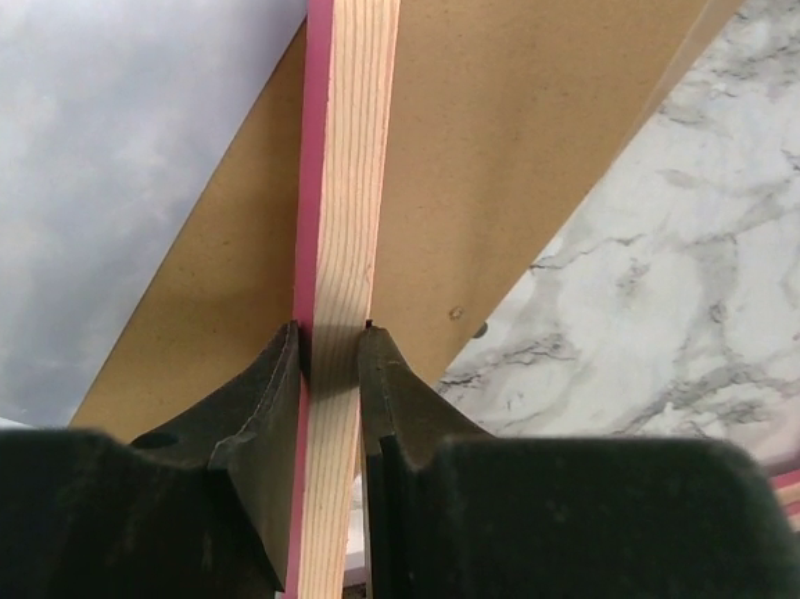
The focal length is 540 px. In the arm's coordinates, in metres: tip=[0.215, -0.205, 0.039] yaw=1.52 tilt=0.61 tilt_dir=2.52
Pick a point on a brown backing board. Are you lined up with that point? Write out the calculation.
Brown backing board: at (542, 38)
Where the gripper would land if lowered vertically: (336, 341)
Gap right in the image ≈ 0.073 m
Gap up in the image ≈ 0.078 m
Image right, in the arm's axes = (cos(yaw), sin(yaw)) = (cos(1.52), sin(1.52)) = (0.051, 0.999)
Image up, in the arm's axes = (-sin(yaw), cos(yaw)) = (-0.999, 0.051)
Move = gap right * image right + gap up * image up = 0.073 * (0.051, 0.999) + 0.078 * (-0.999, 0.051) = (-0.074, 0.077) m
New position = tip + move = (0.215, -0.205) + (-0.074, 0.077) = (0.141, -0.128) m
Distance to move = sqrt((-0.074)^2 + 0.077^2) = 0.107 m
Lined up (within 0.02 m)? 0.107 >= 0.02, so no
